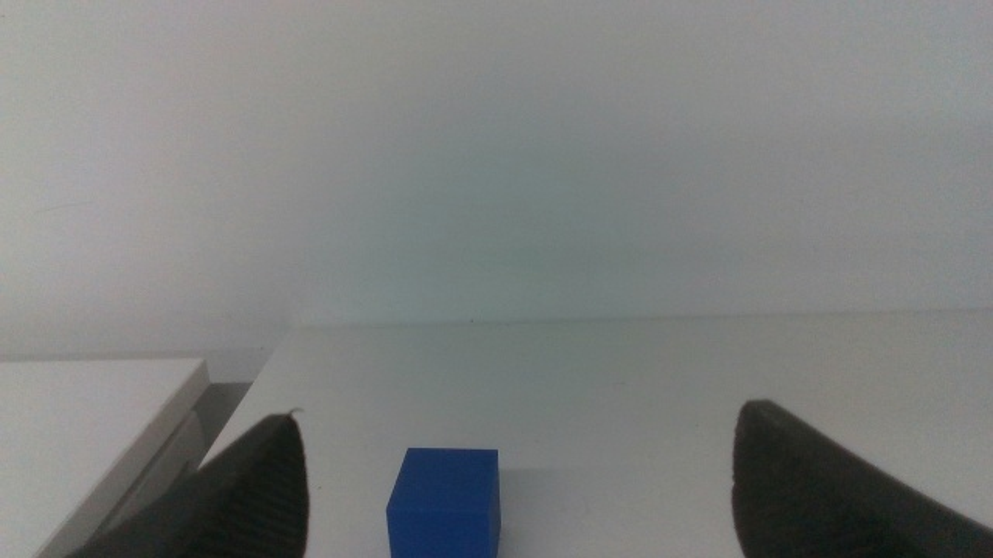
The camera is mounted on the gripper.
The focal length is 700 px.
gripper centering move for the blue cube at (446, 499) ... 2.8 centimeters to the left / 14.6 centimeters down
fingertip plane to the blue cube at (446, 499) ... 17.6 centimeters
